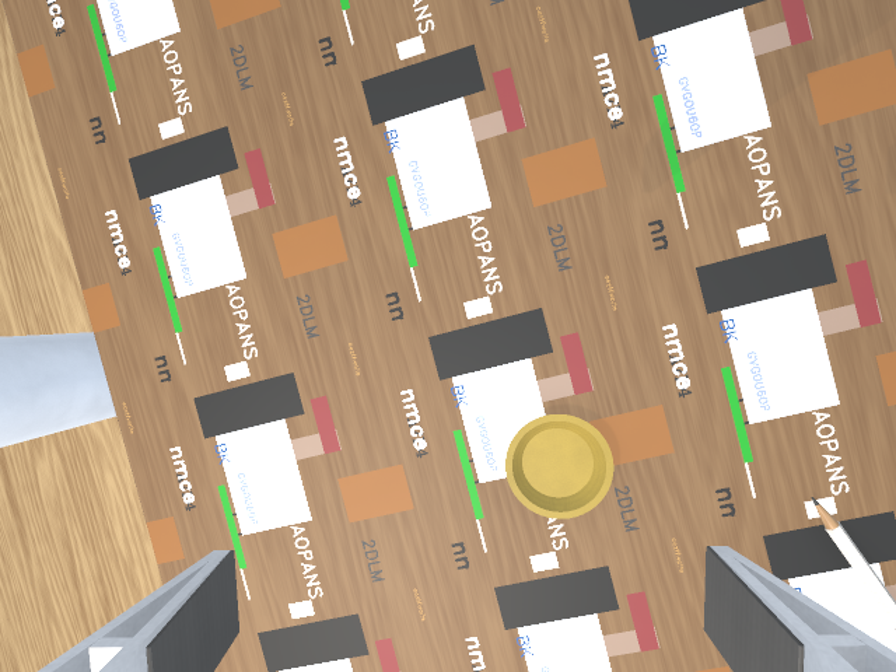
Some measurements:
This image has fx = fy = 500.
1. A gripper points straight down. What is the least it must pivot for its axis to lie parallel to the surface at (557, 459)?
90 deg
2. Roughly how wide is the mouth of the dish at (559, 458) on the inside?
56 mm
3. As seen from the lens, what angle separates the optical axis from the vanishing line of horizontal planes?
83 deg
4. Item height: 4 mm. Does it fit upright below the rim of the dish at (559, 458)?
yep
